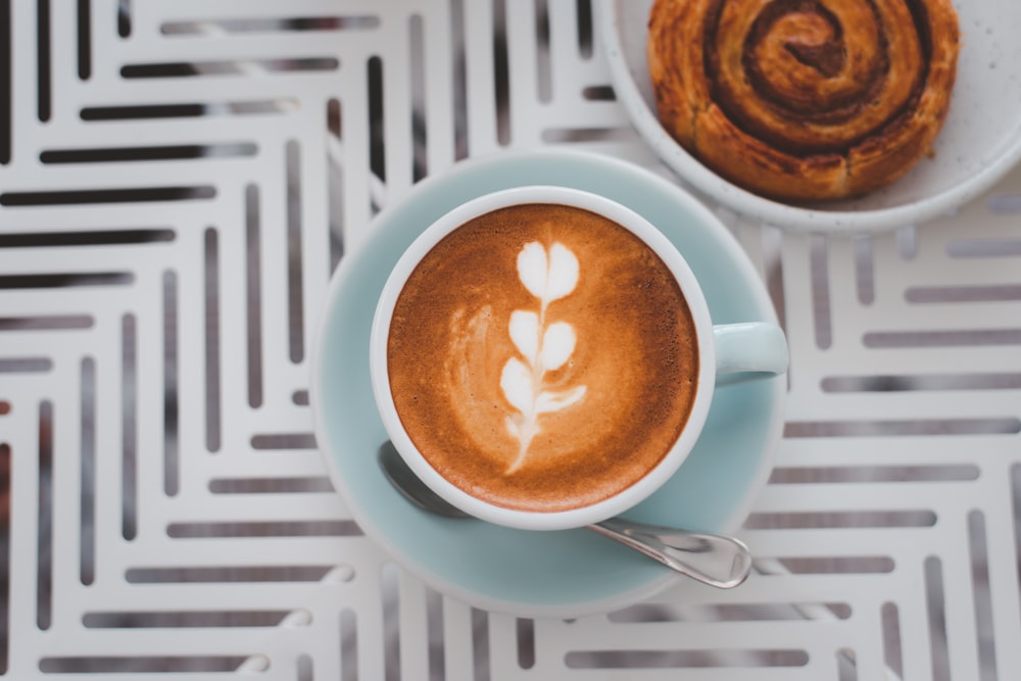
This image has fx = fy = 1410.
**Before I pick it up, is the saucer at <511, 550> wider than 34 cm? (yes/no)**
No.

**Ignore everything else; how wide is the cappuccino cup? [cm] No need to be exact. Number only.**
10

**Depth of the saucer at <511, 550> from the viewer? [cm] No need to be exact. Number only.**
46

